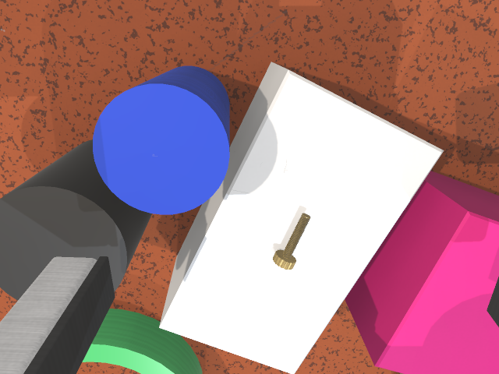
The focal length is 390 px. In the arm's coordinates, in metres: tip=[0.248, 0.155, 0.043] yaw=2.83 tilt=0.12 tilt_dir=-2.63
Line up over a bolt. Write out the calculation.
Bolt: pixel (287, 254)
Where the gripper would land: (284, 229)
Error right in the picture ≈ 0.000 m
Error up in the picture ≈ -0.006 m
Picture right, in the arm's axes = (cos(yaw), sin(yaw)) = (cos(2.83), sin(2.83)) = (-0.952, 0.307)
Picture up, in the arm's axes = (-sin(yaw), cos(yaw)) = (-0.307, -0.952)
Move = error right × picture right + error up × picture up = 0.000 × (-0.952, 0.307) + (-0.006) × (-0.307, -0.952) = (0.002, 0.006) m
Target = tip + move = (0.248, 0.155) + (0.002, 0.006) = (0.250, 0.161) m
Distance to move = √(0.002² + 0.006²) = 0.006 m
Lined up before the move (within 0.02 m)? 0.006 < 0.02, so yes
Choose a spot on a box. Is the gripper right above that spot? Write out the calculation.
Box: pixel (263, 206)
Where the gripper would land: (284, 229)
Error right in the picture ≈ -0.008 m
Error up in the picture ≈ 0.007 m
Picture right, in the arm's axes = (cos(yaw), sin(yaw)) = (cos(2.83), sin(2.83)) = (-0.952, 0.307)
Picture up, in the arm's axes = (-sin(yaw), cos(yaw)) = (-0.307, -0.952)
Move = error right × picture right + error up × picture up = -0.008 × (-0.952, 0.307) + 0.007 × (-0.307, -0.952) = (0.005, -0.009) m
Target = tip + move = (0.248, 0.155) + (0.005, -0.009) = (0.253, 0.146) m
Distance to move = √(0.005² + (-0.009)²) = 0.010 m
Lined up (within 0.02 m)? 0.010 < 0.02, so yes
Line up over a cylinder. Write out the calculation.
Cylinder: pixel (165, 141)
Where the gripper would land: (284, 229)
Error right in the picture ≈ -0.033 m
Error up in the picture ≈ 0.034 m
Picture right, in the arm's axes = (cos(yaw), sin(yaw)) = (cos(2.83), sin(2.83)) = (-0.952, 0.307)
Picture up, in the arm's axes = (-sin(yaw), cos(yaw)) = (-0.307, -0.952)
Move = error right × picture right + error up × picture up = -0.033 × (-0.952, 0.307) + 0.034 × (-0.307, -0.952) = (0.021, -0.042) m
Target = tip + move = (0.248, 0.155) + (0.021, -0.042) = (0.269, 0.113) m
Distance to move = √(0.021² + (-0.042)²) = 0.047 m
Lined up before the move (within 0.02 m)? 0.047 ≥ 0.02, so no
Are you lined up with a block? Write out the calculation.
Block: pixel (433, 284)
Where the gripper would land: (284, 229)
Error right in the picture ≈ 0.045 m
Error up in the picture ≈ -0.014 m
Picture right, in the arm's axes = (cos(yaw), sin(yaw)) = (cos(2.83), sin(2.83)) = (-0.952, 0.307)
Picture up, in the arm's axes = (-sin(yaw), cos(yaw)) = (-0.307, -0.952)
Move = error right × picture right + error up × picture up = 0.045 × (-0.952, 0.307) + (-0.014) × (-0.307, -0.952) = (-0.039, 0.027) m
Target = tip + move = (0.248, 0.155) + (-0.039, 0.027) = (0.209, 0.182) m
Distance to move = √((-0.039)² + 0.027²) = 0.047 m
Lined up (within 0.02 m)? 0.047 ≥ 0.02, so no
